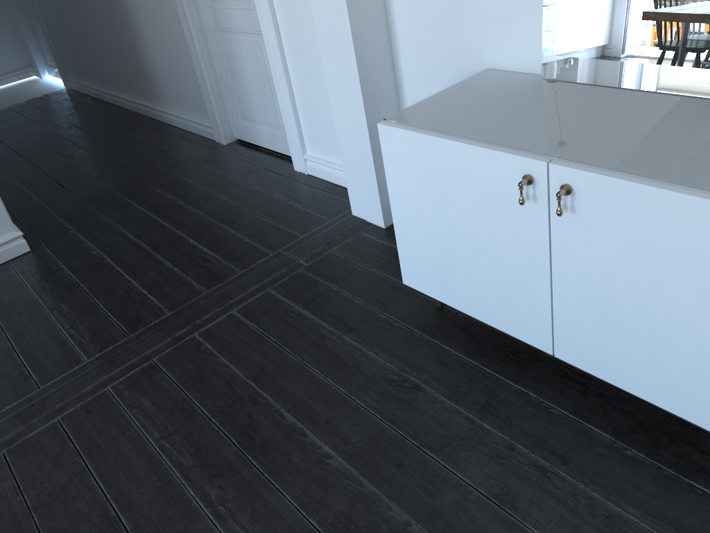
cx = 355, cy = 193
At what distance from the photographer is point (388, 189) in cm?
199

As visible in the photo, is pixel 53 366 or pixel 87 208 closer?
pixel 53 366

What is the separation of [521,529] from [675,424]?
1.70 feet

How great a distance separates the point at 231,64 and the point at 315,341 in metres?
2.13

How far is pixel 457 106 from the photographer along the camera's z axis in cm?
704

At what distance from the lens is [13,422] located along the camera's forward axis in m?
2.04

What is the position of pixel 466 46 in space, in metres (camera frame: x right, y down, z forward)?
(0.41, -0.54, 2.23)

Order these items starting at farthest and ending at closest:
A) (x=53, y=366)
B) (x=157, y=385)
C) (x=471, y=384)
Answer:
(x=53, y=366)
(x=157, y=385)
(x=471, y=384)

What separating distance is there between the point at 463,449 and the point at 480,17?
4.59 feet

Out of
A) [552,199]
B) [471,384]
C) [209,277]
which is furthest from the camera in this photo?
[209,277]

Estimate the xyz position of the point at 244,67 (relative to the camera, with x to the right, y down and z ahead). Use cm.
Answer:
(-66, -75, 362)

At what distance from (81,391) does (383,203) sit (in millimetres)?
1391

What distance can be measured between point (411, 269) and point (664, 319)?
86cm

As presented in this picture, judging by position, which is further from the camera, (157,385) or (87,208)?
(87,208)

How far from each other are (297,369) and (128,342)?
28.8 inches

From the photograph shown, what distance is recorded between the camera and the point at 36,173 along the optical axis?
166 inches

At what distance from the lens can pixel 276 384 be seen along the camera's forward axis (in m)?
2.00

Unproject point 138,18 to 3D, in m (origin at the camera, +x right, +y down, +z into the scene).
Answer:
(-1.54, -1.25, 4.35)

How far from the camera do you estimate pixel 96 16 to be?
4.98 m

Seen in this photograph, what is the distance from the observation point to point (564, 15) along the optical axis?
6.08ft

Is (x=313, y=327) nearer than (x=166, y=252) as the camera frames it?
Yes

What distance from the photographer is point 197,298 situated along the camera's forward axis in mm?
2522

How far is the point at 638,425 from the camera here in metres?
1.63
